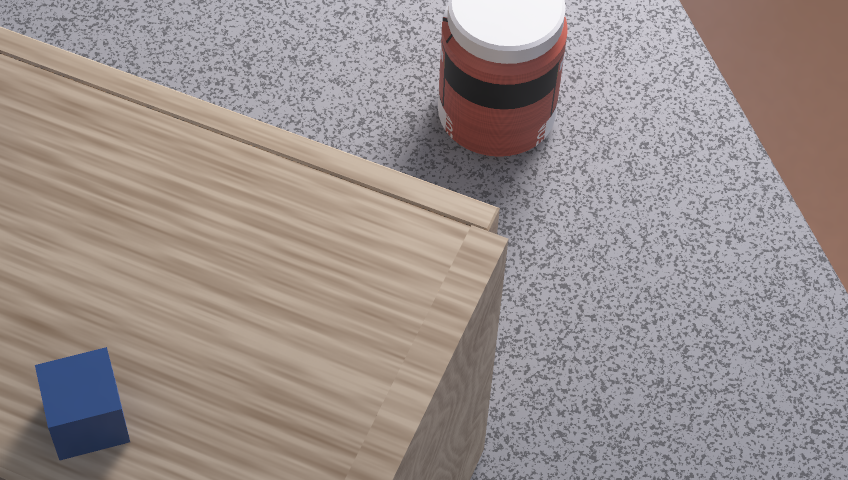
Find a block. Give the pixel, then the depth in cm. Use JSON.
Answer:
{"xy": [82, 403], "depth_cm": 68.8}

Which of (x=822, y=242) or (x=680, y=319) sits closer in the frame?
(x=680, y=319)

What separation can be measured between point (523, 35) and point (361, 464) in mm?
342

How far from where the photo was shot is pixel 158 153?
2.596 feet

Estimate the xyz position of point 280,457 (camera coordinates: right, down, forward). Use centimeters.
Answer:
(-5.8, 8.9, 71.0)

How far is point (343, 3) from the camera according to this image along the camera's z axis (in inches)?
43.89

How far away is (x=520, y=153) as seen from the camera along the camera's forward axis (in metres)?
1.05

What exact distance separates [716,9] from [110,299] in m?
1.46

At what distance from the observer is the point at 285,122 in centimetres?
106.2

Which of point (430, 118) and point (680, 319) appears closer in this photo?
point (680, 319)

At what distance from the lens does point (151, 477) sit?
0.70 meters

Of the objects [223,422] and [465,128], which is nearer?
[223,422]

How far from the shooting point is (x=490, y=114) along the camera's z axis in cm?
101.1

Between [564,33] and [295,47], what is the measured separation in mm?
189

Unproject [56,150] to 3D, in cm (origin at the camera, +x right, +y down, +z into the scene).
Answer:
(-16.7, -4.1, 79.1)

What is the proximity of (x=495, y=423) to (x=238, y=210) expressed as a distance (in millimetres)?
244

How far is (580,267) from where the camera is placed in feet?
3.31

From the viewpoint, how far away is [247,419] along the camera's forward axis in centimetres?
71.9
